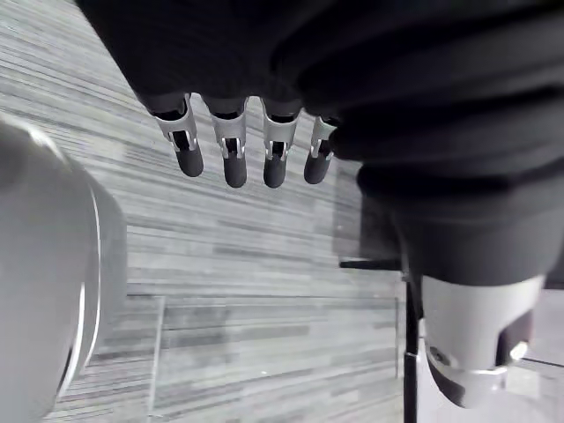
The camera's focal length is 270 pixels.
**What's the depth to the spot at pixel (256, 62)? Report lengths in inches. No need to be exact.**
3 in

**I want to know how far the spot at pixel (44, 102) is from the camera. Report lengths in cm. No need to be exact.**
50 cm

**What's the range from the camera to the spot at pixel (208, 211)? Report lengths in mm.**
668 mm

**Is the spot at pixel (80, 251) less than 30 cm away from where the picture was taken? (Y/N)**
Y

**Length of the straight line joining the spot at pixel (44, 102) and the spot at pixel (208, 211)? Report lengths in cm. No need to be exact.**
37 cm

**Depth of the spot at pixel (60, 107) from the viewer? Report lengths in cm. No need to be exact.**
51 cm

